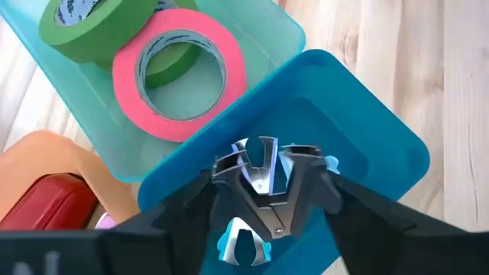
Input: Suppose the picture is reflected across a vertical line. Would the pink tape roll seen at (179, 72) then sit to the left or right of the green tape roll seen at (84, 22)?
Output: left
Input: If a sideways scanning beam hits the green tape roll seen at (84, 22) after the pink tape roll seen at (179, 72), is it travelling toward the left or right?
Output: left
